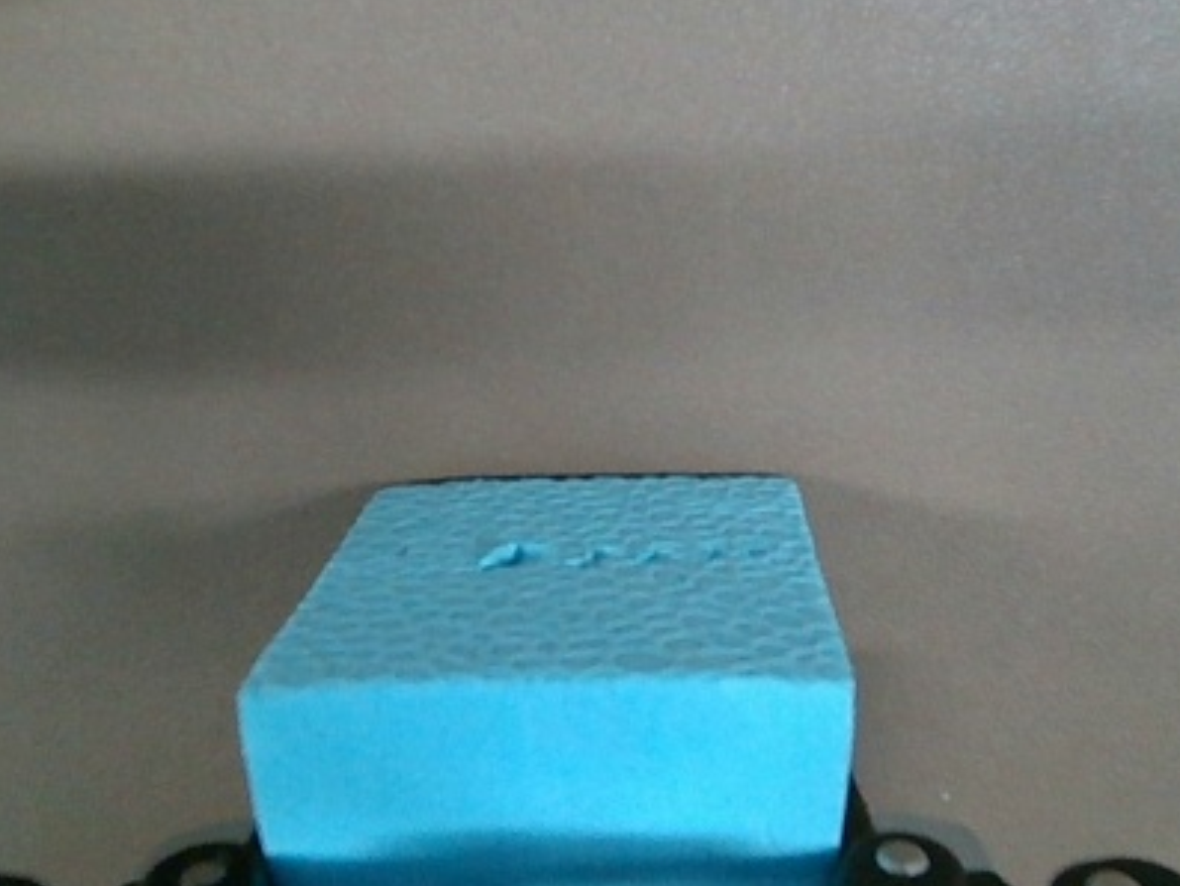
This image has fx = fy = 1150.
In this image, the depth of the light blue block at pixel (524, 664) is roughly 11.1cm.
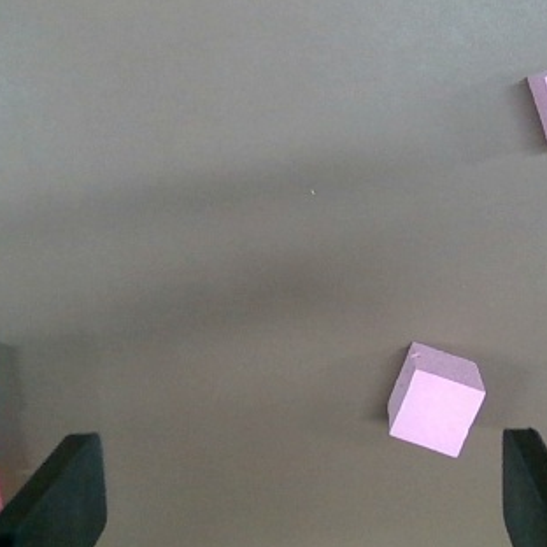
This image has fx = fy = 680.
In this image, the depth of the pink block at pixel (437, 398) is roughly 53.6cm.
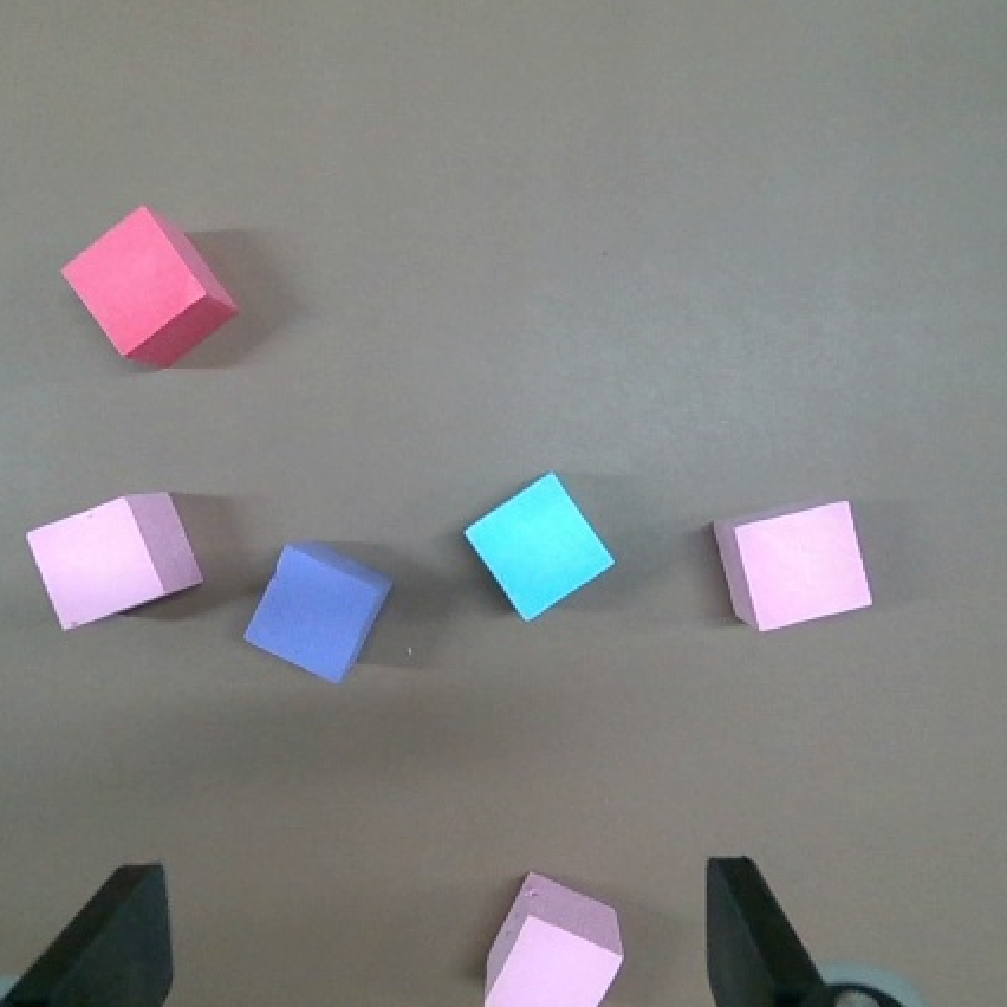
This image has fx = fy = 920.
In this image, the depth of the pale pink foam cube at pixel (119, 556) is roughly 50.5cm.
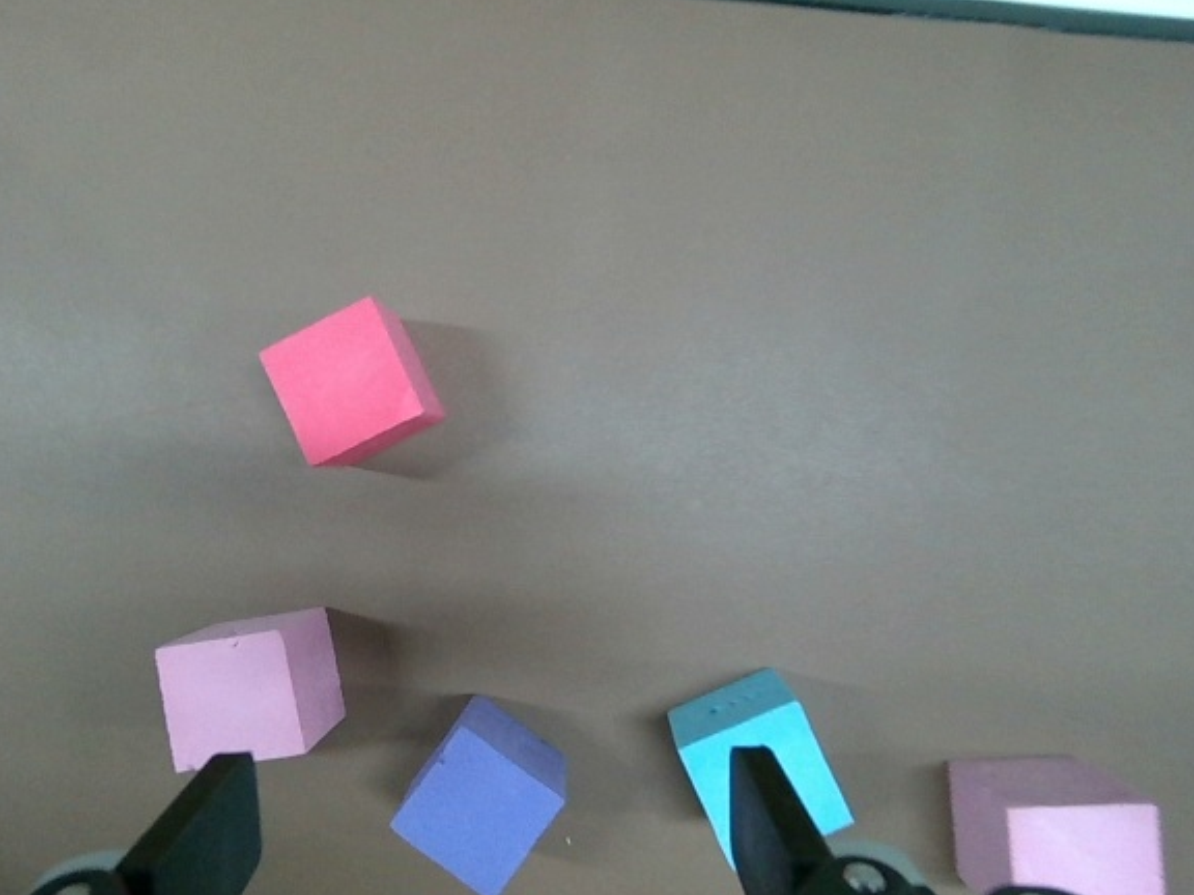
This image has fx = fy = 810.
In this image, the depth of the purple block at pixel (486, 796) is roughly 36.2cm.
